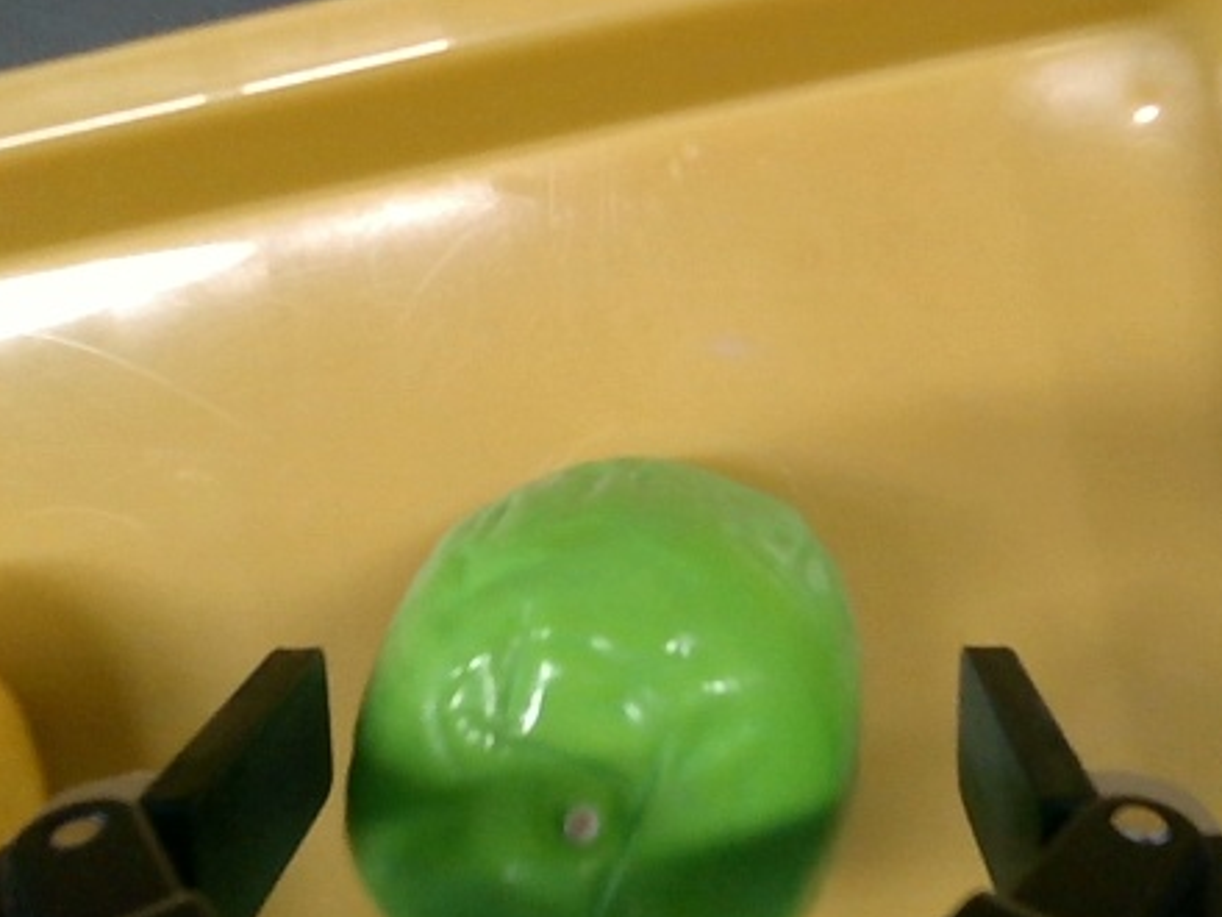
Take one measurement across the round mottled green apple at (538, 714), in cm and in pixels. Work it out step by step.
Actual size ≈ 6.3 cm
Opposite edges: (359, 714), (859, 714)
Apparent size = 859 − 359 = 500 px
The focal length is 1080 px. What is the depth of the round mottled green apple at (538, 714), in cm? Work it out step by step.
Distance = focal length × actual size / apparent size = 1080 × 6.3 / 500 = 13.6 cm
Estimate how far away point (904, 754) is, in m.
0.19
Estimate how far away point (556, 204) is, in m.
0.20
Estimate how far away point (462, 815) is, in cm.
12.5
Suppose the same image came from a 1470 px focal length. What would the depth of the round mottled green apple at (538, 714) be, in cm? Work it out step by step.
Distance = focal length × actual size / apparent size = 1470 × 6.3 / 500 = 18.5 cm
